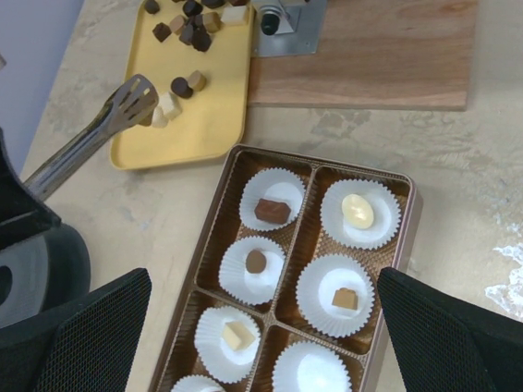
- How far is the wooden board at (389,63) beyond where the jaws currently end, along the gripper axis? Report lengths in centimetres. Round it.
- Around 32 cm.
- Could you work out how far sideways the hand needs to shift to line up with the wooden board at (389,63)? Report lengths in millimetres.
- Right 136 mm.
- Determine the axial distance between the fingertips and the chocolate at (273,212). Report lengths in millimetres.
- Around 212 mm.
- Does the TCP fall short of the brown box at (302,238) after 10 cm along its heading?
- Yes.
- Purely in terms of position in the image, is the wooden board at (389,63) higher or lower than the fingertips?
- Higher.
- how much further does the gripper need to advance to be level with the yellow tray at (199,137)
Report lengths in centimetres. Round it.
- Around 34 cm.
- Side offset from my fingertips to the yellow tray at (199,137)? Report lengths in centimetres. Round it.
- Left 9 cm.
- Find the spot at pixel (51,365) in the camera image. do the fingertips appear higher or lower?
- Higher.
